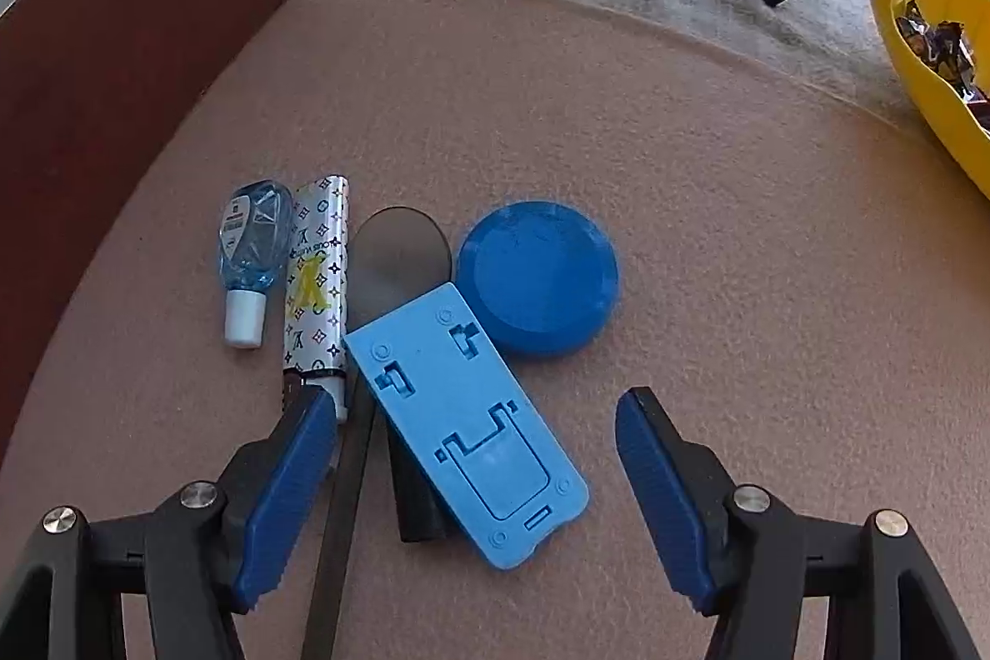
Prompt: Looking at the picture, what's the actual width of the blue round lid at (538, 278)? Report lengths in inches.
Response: 1.9

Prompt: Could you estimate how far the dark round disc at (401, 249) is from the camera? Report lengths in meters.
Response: 0.164

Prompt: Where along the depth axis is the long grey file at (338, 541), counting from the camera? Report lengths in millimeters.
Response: 131

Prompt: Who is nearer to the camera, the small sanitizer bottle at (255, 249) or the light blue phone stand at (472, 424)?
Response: light blue phone stand

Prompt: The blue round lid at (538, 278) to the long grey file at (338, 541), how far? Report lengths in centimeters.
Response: 9.9

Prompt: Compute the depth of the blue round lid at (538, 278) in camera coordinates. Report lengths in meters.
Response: 0.152

